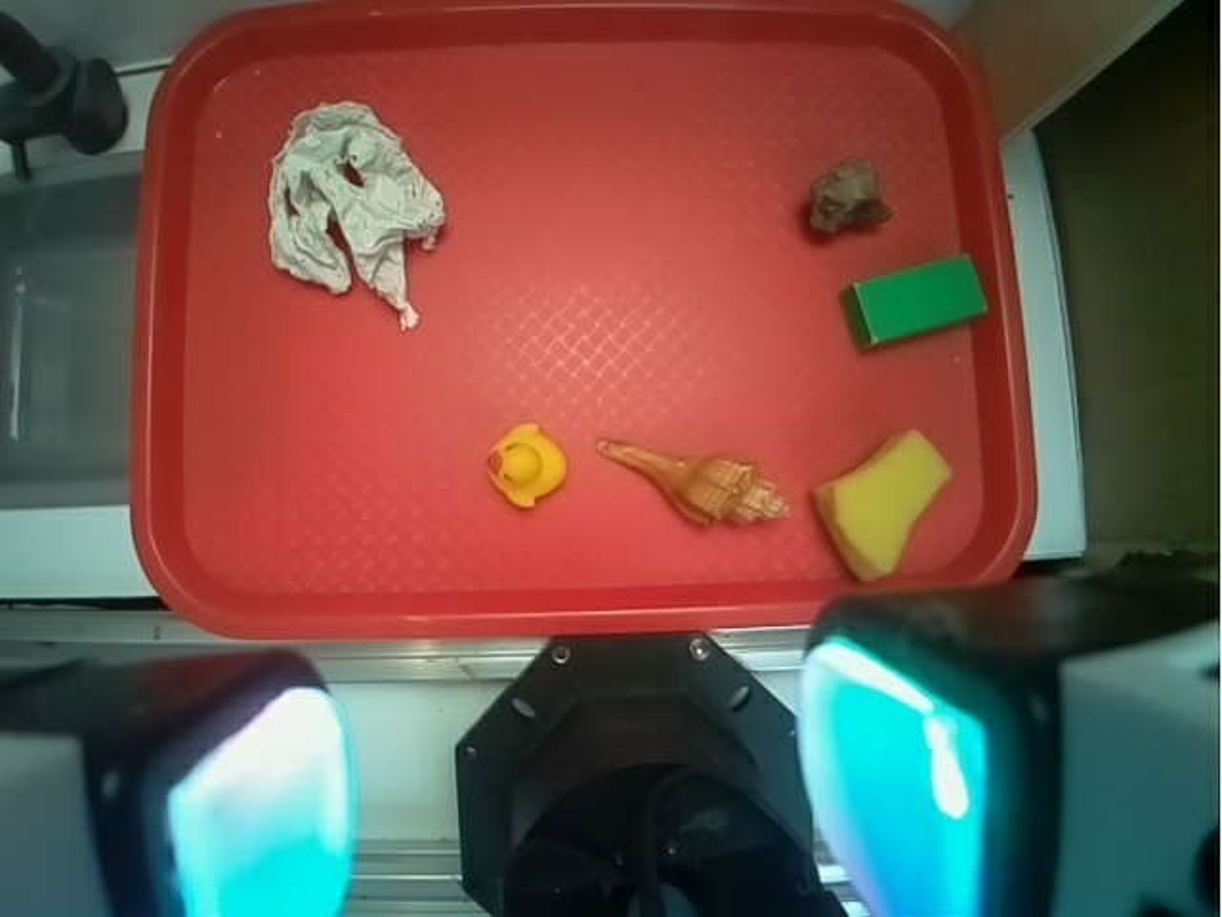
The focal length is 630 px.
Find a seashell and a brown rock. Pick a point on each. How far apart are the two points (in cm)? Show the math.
Seashell: pixel (703, 480), depth ≈ 27.1 cm
Brown rock: pixel (846, 197), depth ≈ 27.1 cm
Offset in the image plane ≈ 14.0 cm
Depth offset = 27.1 − 27.1 = 0.0 cm
Total distance = √(offset in the image plane² + depth offset²) = √(14.0² + 0.0²) = 14.0 cm
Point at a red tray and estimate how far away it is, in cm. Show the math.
Position in the image: (573, 591)
Edges: (136, 319), (1020, 319)
Span in the image = 1020 − 136 = 884 px
True span ≈ 40.7 cm
Depth = focal length × true span ÷ span in the image = 630 × 40.7 ÷ 884 = 29.0 cm
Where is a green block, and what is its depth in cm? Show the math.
Position in the image: (913, 302)
Edges: (906, 270), (923, 333)
Span in the image = √((923 − 906)² + (333 − 270)²) = 65 px
True span ≈ 3.0 cm
Depth = focal length × true span ÷ span in the image = 630 × 3.0 ÷ 65 = 29.1 cm
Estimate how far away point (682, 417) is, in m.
0.291
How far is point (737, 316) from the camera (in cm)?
29.5
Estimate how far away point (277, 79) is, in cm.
29.8
